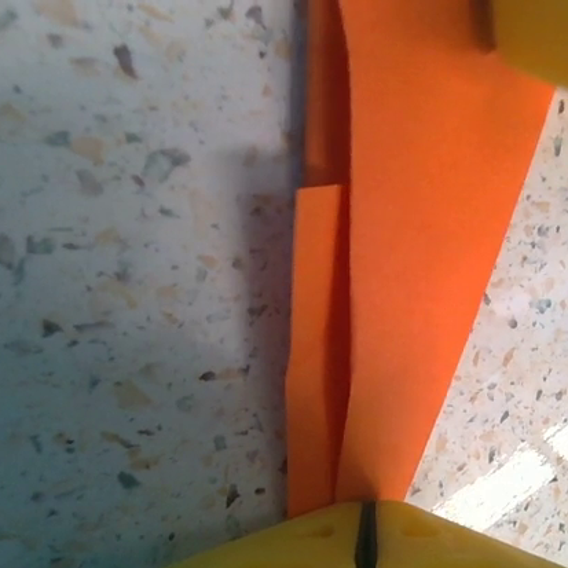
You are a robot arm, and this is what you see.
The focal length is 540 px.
- the orange paper located at <400, 248> depth (from camera): 8 centimetres
- horizontal and vertical gripper correction for the orange paper located at <400, 248>: 1 centimetre to the right, 5 centimetres up
